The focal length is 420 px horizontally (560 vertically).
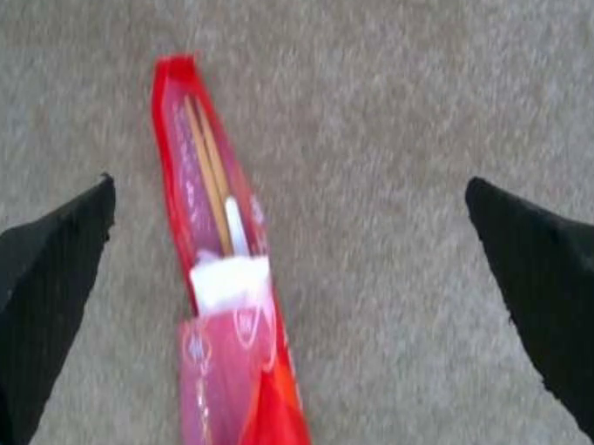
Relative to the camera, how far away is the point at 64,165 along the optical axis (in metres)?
0.229

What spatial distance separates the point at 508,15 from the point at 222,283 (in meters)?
0.267

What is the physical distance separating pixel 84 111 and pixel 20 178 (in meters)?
0.045

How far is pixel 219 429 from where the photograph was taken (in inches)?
9.50

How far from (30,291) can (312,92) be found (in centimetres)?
22.4

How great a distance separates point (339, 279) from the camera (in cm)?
28.9

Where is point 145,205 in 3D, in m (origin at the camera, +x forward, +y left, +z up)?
(0.245, 0.090, 0.007)

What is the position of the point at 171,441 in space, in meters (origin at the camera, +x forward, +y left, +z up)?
(0.255, 0.077, -0.100)

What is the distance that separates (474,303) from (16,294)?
0.313m

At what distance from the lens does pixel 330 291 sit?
0.942ft

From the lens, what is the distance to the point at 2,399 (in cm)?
6.8

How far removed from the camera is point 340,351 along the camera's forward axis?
0.291 meters

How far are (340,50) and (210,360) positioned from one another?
0.172m

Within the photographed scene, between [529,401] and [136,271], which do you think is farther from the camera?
[529,401]

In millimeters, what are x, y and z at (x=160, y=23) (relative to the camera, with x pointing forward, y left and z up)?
(246, 83, 91)

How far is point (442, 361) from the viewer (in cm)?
31.8

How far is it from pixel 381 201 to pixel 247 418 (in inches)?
5.53

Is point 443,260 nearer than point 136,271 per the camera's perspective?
No

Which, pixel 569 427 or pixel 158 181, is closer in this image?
pixel 158 181

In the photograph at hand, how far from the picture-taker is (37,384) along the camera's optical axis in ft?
0.262

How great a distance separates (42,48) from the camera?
224 mm
